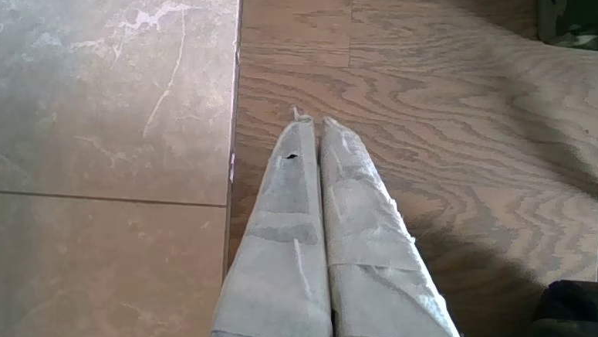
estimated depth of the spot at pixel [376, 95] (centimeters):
59.9
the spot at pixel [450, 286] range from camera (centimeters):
61.1
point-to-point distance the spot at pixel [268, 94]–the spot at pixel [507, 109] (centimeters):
28.5
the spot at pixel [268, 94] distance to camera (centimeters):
59.2
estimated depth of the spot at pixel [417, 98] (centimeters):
60.1
